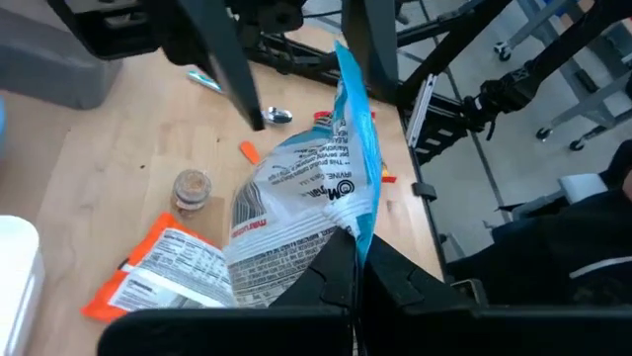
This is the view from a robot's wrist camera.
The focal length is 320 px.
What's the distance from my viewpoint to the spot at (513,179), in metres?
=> 2.516
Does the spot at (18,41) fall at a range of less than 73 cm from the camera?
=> yes
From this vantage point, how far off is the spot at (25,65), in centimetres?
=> 33.8
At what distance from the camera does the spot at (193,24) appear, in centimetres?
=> 10.4
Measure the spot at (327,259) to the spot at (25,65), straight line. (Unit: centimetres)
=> 43.2
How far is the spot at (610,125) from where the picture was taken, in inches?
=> 126.2
